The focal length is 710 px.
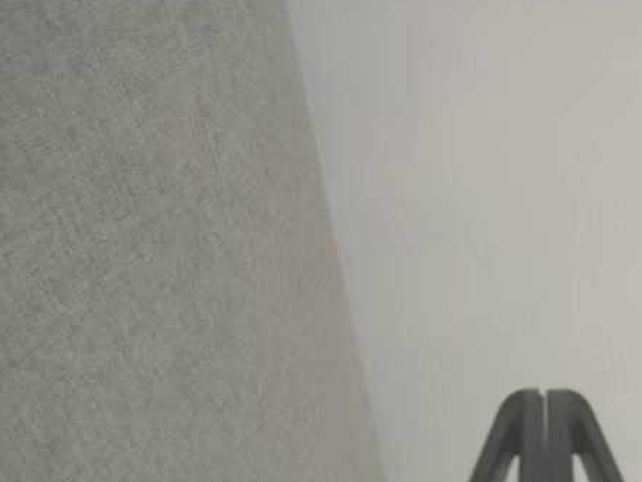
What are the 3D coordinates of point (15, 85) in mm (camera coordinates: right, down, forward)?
(-73, -38, 211)

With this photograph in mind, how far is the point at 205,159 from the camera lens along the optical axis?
29.3 cm

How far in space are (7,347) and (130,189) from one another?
0.07 meters

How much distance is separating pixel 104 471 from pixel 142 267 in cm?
6.3

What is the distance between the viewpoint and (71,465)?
0.22 meters

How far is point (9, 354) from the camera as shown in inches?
7.99

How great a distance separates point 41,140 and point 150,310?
6.4 centimetres

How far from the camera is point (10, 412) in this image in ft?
0.66

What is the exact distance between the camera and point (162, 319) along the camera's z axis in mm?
261

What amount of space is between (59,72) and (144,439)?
11.1cm

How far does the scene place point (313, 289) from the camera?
1.278 feet

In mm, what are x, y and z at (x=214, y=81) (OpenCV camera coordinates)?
(-38, -61, 306)

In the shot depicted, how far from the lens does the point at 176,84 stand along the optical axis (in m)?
0.28

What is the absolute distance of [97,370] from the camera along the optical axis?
0.23 metres

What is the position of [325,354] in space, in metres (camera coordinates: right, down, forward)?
(0.002, 0.062, 0.401)

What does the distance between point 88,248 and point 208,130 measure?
0.270 ft

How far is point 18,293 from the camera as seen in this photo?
207 mm
